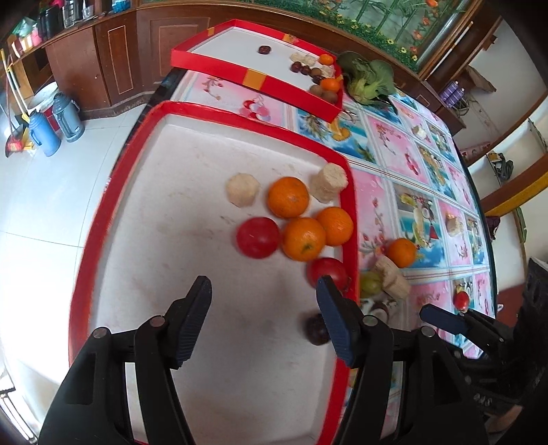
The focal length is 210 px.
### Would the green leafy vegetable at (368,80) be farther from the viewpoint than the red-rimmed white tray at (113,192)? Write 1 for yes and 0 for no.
1

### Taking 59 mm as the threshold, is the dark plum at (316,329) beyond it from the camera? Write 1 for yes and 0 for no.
1

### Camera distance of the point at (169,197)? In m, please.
0.162 m.

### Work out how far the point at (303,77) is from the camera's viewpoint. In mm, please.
298 mm.

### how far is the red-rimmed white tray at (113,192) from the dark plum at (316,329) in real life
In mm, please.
184 mm.

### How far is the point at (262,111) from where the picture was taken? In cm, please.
24.4 cm.

